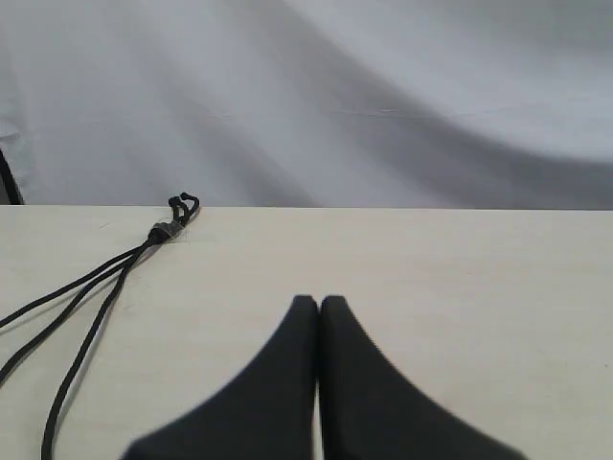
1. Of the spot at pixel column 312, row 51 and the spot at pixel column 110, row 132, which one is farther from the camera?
Depth comparison of the spot at pixel column 110, row 132 and the spot at pixel column 312, row 51: the farther is the spot at pixel column 110, row 132.
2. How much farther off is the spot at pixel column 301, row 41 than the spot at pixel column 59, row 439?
In this image, the spot at pixel column 301, row 41 is behind the spot at pixel column 59, row 439 by roughly 57.8 cm.
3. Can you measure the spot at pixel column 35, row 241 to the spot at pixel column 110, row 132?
The estimated distance from the spot at pixel column 110, row 132 to the spot at pixel column 35, row 241 is 50.7 cm.
